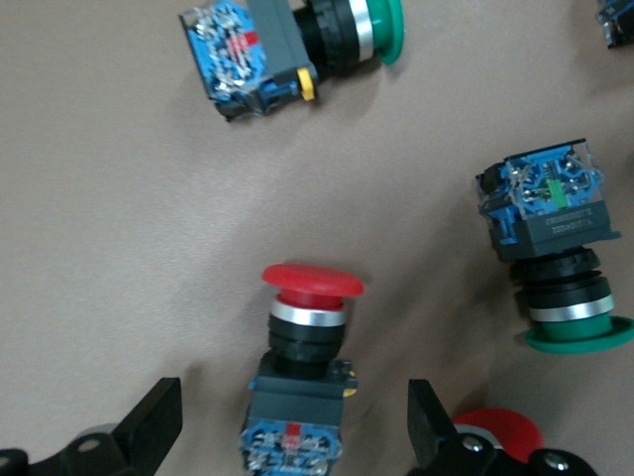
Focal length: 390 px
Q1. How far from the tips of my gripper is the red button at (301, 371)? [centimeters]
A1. Roughly 3.0 cm.

